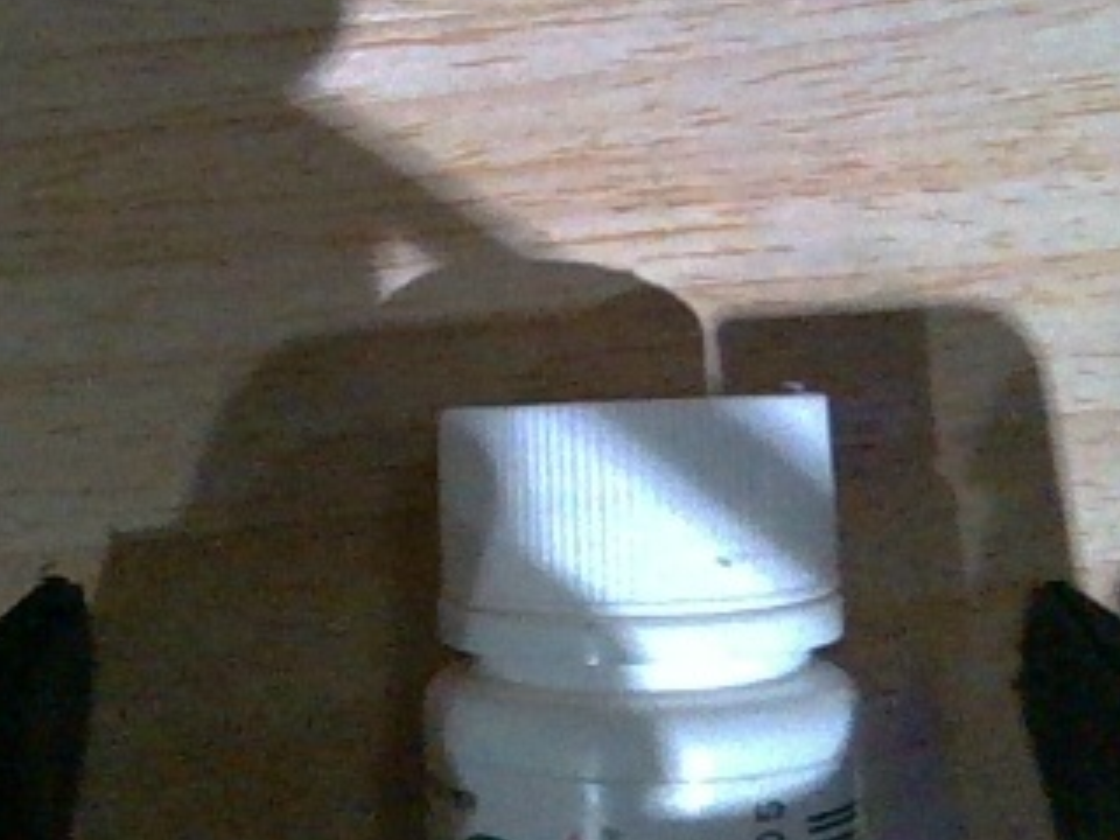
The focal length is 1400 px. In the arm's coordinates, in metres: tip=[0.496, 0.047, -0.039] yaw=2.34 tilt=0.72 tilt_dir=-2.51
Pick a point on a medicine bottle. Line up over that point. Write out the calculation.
Medicine bottle: pixel (645, 838)
Going straight down, the gripper lands at: (547, 637)
Offset right in the picture ≈ 0.002 m
Offset up in the picture ≈ -0.011 m
Picture right, in the arm's axes = (cos(yaw), sin(yaw)) = (cos(2.34), sin(2.34)) = (-0.696, 0.718)
Picture up, in the arm's axes = (-sin(yaw), cos(yaw)) = (-0.718, -0.696)
Move = offset right × picture right + offset up × picture up = 0.002 × (-0.696, 0.718) + (-0.011) × (-0.718, -0.696) = (0.007, 0.009) m
New position = tip + move = (0.496, 0.047) + (0.007, 0.009) = (0.503, 0.056) m
Length of the move = √(0.007² + 0.009²) = 0.011 m
Lined up before moving (within 0.02 m)? 0.011 < 0.02, so yes
